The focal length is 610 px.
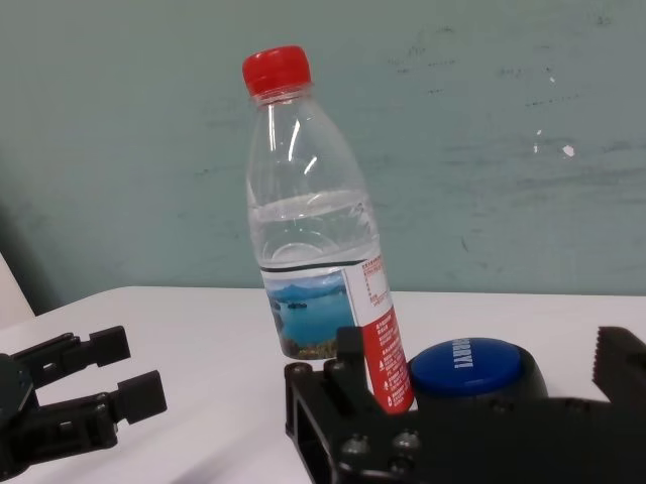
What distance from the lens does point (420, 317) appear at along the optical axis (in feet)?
1.818

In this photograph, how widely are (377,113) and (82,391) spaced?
37.6 cm

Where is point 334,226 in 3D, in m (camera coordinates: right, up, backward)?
(0.001, 0.011, -0.285)

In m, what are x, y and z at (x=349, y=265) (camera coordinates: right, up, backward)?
(0.008, -0.007, -0.287)

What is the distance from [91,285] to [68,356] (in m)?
0.777

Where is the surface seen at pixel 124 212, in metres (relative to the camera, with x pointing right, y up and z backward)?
(-0.312, 0.057, -0.922)

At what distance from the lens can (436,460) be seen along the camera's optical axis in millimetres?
109

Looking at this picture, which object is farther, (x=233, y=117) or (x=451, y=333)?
(x=233, y=117)

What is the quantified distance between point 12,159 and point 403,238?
808mm

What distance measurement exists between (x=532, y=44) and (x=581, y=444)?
0.439 meters

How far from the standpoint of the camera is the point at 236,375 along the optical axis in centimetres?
51.3

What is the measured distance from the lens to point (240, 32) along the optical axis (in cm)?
66.8

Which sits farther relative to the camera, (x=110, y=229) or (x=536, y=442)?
(x=110, y=229)

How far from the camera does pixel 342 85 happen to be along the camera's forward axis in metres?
0.609

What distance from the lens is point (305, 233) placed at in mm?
280

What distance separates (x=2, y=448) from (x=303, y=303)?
13.5 cm

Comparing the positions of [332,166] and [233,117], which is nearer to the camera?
[332,166]

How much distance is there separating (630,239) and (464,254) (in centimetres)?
14.6

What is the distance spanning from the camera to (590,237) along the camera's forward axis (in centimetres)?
50.5

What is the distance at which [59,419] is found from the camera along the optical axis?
0.252m

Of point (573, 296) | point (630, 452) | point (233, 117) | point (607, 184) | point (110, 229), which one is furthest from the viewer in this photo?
point (110, 229)

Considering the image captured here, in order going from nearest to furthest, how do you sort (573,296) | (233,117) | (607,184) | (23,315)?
1. (607,184)
2. (573,296)
3. (233,117)
4. (23,315)

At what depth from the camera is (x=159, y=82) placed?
0.777 meters
